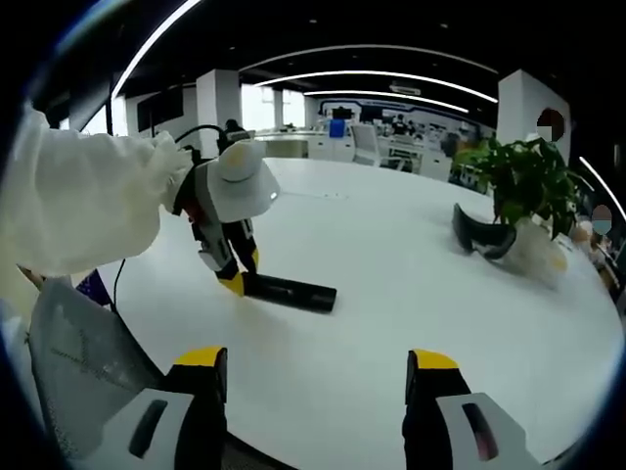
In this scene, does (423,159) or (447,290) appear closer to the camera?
(447,290)

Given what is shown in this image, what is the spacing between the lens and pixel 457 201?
64.6 centimetres

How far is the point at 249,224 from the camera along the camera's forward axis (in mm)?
280

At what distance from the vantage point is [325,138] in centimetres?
246.0

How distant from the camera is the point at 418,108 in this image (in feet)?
13.191

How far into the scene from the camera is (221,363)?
8.6cm

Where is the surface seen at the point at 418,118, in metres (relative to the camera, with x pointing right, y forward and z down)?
(2.761, 4.147, -3.550)

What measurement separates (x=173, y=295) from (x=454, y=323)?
43.3 cm

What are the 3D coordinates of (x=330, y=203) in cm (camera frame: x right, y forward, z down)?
(4.4, 56.3, -13.6)

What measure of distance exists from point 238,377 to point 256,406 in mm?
40

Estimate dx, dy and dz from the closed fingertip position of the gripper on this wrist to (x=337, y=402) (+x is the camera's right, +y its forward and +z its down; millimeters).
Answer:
(12, 37, 94)

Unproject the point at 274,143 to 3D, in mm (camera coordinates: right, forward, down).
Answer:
(-634, 2901, -1720)

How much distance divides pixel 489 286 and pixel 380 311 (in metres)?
0.242

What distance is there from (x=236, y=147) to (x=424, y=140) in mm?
3396

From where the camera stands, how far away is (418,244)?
0.394 m

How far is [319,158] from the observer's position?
100.73 inches

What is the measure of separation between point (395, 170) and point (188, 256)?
1.004 meters

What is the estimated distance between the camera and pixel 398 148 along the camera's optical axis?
2.374 metres

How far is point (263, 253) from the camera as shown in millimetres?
372

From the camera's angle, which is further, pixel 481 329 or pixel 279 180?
pixel 279 180

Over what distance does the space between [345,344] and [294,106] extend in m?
6.542

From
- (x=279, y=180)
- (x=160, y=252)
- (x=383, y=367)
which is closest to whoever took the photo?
(x=383, y=367)

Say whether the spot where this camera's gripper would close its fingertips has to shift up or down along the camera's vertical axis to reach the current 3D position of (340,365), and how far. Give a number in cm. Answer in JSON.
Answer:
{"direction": "down", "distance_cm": 6.9}

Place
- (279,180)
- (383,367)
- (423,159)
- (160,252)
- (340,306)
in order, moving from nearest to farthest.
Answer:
(383,367), (340,306), (160,252), (279,180), (423,159)

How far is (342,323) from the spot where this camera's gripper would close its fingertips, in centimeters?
12.7

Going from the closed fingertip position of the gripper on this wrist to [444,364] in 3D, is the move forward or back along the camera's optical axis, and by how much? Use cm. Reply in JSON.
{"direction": "back", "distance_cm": 5.1}

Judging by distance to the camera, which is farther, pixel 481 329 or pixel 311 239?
pixel 311 239
